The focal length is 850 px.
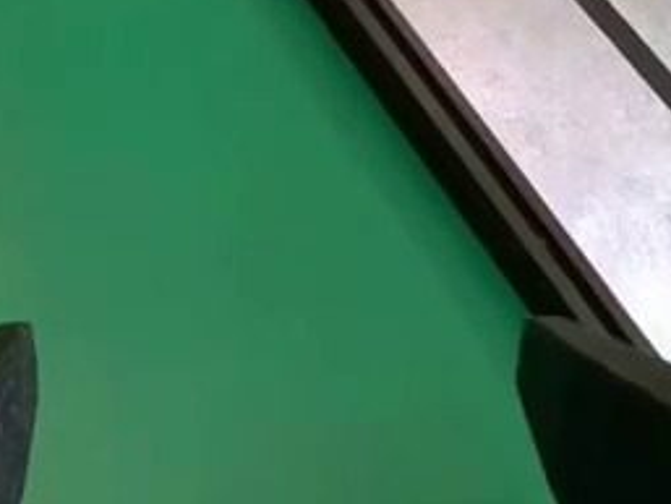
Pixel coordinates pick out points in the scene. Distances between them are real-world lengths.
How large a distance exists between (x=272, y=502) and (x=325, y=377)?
0.147 feet

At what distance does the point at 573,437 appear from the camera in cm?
10.0

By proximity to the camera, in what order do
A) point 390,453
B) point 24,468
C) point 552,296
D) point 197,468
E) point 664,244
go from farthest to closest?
point 664,244
point 552,296
point 390,453
point 197,468
point 24,468

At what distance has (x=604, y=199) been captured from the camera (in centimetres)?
153.4

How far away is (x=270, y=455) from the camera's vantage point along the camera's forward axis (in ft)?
0.878

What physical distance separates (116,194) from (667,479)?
0.228m

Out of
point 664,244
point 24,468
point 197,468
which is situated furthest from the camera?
point 664,244

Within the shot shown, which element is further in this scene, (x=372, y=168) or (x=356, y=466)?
(x=372, y=168)

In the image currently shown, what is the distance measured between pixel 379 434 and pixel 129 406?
8.3 cm

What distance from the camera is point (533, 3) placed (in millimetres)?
1682

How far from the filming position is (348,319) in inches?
11.70

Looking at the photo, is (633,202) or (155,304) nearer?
(155,304)

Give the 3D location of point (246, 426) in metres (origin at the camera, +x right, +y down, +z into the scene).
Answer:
(-0.029, 0.055, 0.269)

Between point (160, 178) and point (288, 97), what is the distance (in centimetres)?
6.4

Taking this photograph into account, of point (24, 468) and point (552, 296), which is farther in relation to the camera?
point (552, 296)

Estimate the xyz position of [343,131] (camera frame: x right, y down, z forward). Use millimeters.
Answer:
(2, -46, 328)

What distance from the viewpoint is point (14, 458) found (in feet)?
0.300

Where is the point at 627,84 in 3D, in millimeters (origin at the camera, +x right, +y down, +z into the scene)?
(532, -313, 1680)

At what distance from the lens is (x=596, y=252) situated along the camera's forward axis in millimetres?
1482

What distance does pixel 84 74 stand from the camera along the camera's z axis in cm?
29.6

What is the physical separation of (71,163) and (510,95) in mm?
1361

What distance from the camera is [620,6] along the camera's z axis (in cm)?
177.0

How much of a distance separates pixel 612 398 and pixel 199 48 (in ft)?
0.846
